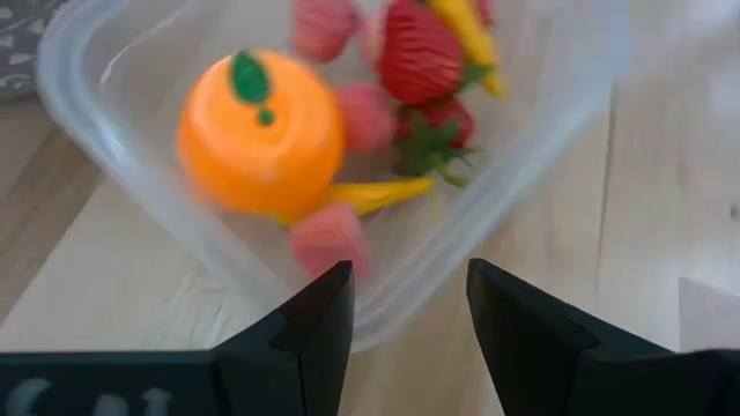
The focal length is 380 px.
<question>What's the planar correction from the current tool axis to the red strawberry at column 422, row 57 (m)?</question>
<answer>0.008 meters right and 0.062 meters up.</answer>
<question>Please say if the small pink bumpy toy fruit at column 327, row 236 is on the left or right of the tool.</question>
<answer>Left.</answer>
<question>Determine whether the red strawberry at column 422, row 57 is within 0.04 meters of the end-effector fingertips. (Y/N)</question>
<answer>N.</answer>
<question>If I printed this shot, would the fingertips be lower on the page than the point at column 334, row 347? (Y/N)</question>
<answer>N.</answer>
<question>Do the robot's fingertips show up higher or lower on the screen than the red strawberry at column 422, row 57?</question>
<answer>Lower.</answer>
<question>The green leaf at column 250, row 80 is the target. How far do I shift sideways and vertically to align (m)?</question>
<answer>0.049 meters left and 0.054 meters up.</answer>
